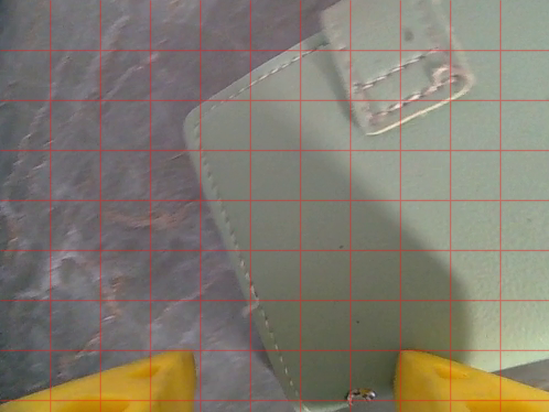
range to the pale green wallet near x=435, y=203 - 8.7 centimeters.
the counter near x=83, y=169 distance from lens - 13.7 centimeters.
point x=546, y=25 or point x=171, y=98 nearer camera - Point x=546, y=25.
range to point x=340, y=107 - 9.6 centimeters.
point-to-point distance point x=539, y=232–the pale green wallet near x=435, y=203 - 2.0 centimeters.
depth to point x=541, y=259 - 7.9 centimeters.
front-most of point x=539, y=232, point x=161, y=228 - Point x=539, y=232.
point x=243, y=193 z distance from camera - 10.5 centimeters.
